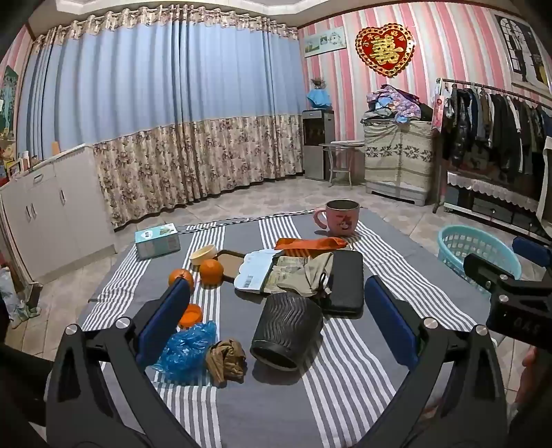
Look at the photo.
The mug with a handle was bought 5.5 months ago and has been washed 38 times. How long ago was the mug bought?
5.5 months ago
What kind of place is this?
A room in a home
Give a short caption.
A robot gripper reaches toward assorted items on a cloth-covered surface in a furnished room.
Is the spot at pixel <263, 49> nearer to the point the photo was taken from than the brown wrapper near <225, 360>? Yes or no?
No
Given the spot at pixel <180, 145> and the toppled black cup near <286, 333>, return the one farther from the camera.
The spot at pixel <180, 145>.
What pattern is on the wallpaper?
The wallpaper has vertical pink and white stripes.
